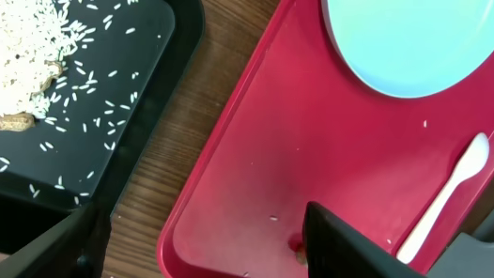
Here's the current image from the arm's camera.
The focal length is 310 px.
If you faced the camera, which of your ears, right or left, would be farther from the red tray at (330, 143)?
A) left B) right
B
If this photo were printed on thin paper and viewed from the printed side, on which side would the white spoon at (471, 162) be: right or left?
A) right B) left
A
